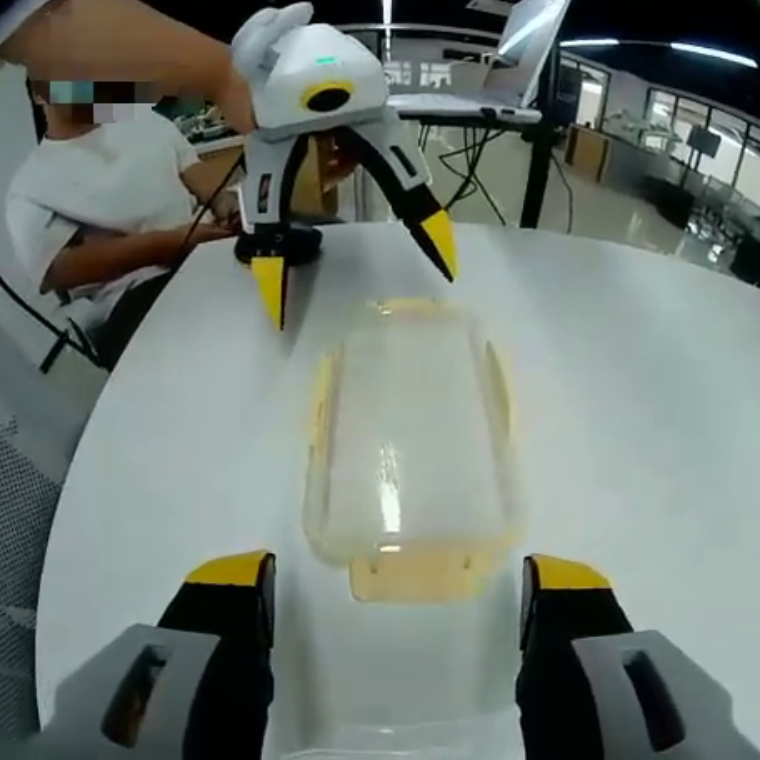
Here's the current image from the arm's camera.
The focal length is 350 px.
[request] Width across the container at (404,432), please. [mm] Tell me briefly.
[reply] The container at (404,432): about 117 mm.
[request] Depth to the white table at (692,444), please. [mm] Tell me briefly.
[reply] The camera is 190 mm from the white table at (692,444).
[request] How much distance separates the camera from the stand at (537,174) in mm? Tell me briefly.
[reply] Around 492 mm.
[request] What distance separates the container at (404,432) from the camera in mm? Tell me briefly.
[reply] That's 201 mm.
